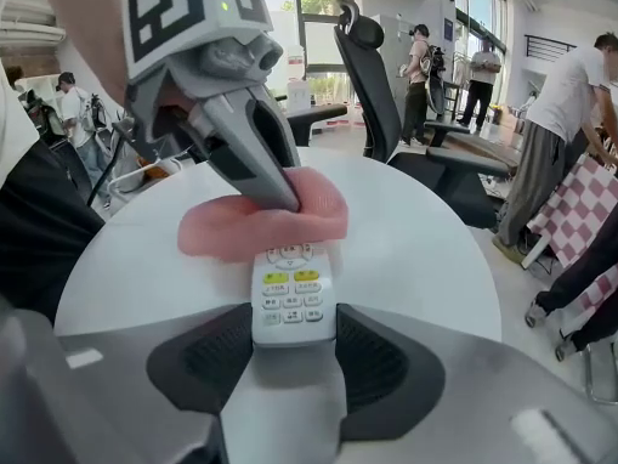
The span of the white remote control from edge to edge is 1.9 inches.
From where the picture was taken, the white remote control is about 3.9 inches away.
